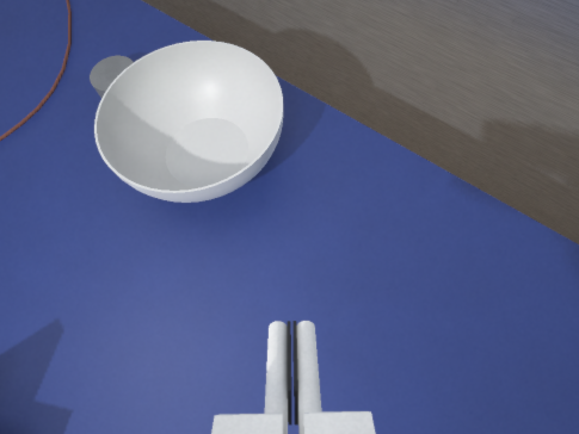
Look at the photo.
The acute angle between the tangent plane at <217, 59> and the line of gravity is 16 degrees.
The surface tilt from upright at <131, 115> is 32 degrees.
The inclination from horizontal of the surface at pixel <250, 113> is 42 degrees.
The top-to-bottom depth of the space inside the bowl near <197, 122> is 2.2in.
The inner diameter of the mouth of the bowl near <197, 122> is 5.8in.
